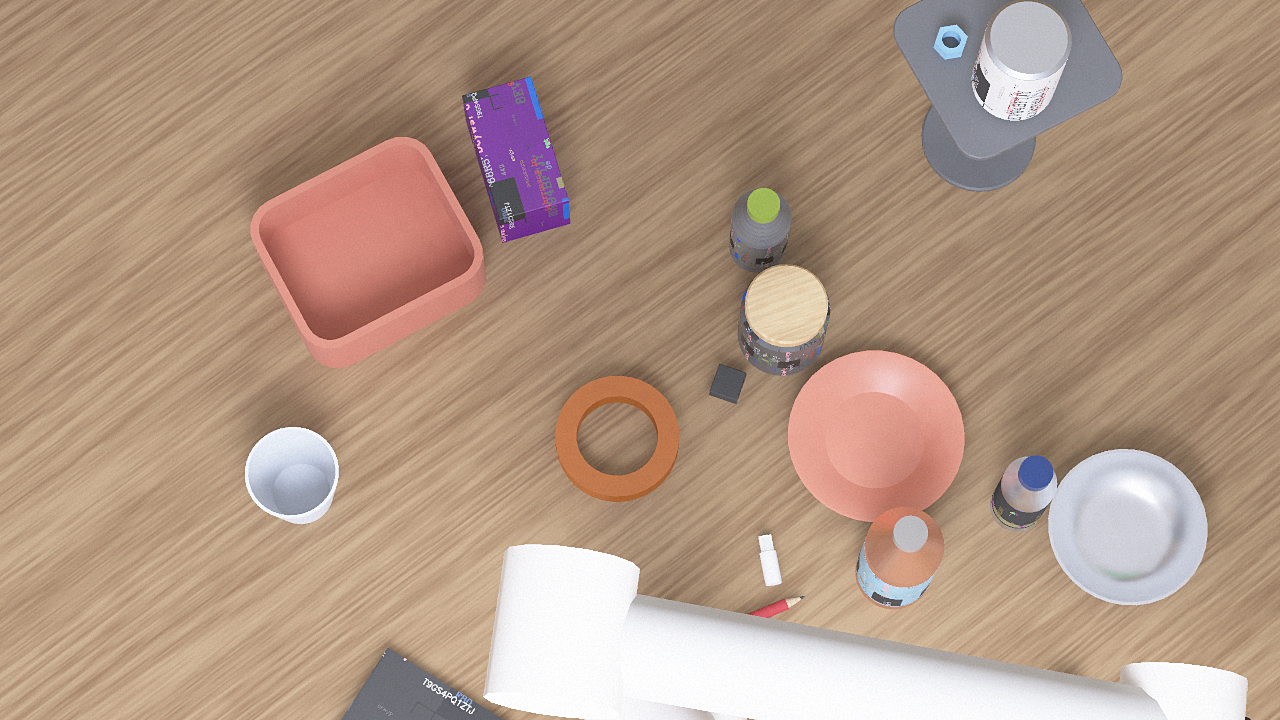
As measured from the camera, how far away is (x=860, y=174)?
2848mm

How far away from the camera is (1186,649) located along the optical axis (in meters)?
2.729

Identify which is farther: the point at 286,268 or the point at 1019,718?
the point at 286,268

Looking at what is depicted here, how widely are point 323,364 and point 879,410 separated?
0.525 meters

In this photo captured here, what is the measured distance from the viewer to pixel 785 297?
270.2 cm

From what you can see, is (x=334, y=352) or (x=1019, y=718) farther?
(x=334, y=352)

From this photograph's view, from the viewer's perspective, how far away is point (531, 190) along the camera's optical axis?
2.765 m

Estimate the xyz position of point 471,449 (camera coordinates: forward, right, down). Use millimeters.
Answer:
(2775, -158, 84)

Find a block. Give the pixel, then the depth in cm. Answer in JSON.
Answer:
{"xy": [727, 383], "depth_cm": 277.7}

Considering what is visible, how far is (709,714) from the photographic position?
2497 mm

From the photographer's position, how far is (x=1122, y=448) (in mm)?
2778

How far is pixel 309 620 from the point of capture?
2733 mm

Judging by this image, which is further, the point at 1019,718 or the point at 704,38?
the point at 704,38

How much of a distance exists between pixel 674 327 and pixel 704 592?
25.6 cm

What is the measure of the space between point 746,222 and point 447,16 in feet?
1.277

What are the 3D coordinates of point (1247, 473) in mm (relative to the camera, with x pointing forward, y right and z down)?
(2773, 568, 106)

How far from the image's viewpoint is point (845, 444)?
277.4 centimetres

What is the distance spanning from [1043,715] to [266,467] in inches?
34.54
